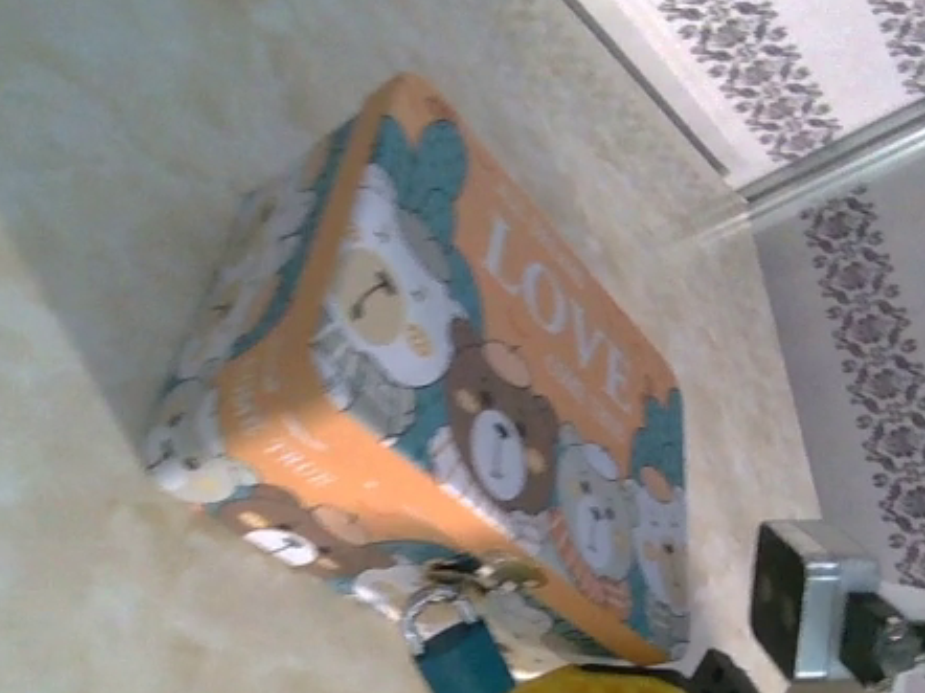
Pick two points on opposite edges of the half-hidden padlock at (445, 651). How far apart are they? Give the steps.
Actual size ≈ 2.3 cm
Edge pixels: (417, 666), (488, 631)
Size in pixels = √((488 − 417)² + (666 − 631)²) = 79 px
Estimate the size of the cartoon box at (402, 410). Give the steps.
Actual size ≈ 18.1 cm
Edge pixels: (239, 218), (608, 654)
Size in pixels = √((608 − 239)² + (654 − 218)²) = 571 px
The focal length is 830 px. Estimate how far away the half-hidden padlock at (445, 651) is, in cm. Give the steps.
Distance from the camera = focal length × actual size / size in pixels = 830 × 2.3 / 79 = 24.2 cm
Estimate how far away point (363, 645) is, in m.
0.261
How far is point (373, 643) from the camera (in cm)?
26.5
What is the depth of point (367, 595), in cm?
25.9
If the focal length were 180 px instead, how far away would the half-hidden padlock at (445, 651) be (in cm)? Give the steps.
Distance from the camera = focal length × actual size / size in pixels = 180 × 2.3 / 79 = 5.2 cm
